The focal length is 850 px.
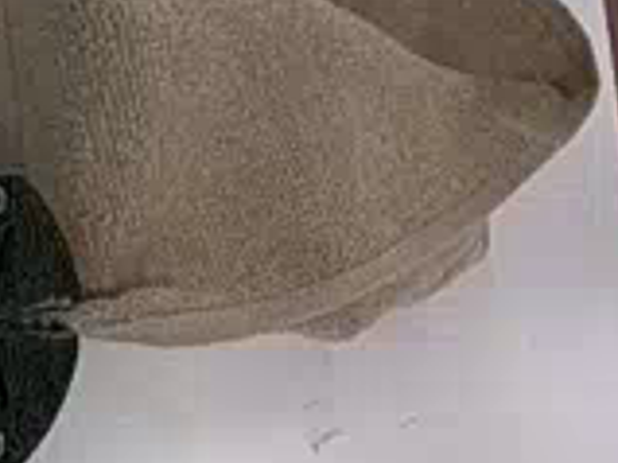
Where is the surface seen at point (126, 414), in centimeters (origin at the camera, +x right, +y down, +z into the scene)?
(-5.4, 5.4, 24.9)

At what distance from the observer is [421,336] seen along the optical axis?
13.89 inches

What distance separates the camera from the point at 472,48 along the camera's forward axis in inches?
12.11

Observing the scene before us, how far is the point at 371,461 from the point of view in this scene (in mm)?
314

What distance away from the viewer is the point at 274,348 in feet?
0.964

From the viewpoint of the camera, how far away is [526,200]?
439mm

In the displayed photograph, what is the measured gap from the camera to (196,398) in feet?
0.872

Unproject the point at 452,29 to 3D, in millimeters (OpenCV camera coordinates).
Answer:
(51, -71, 305)

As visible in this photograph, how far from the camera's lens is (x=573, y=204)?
480 mm

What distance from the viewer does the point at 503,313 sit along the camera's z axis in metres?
0.403

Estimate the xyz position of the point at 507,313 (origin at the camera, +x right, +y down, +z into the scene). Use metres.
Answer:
(0.097, 0.040, 0.407)

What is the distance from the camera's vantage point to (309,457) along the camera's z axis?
292mm

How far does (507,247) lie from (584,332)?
0.087 m
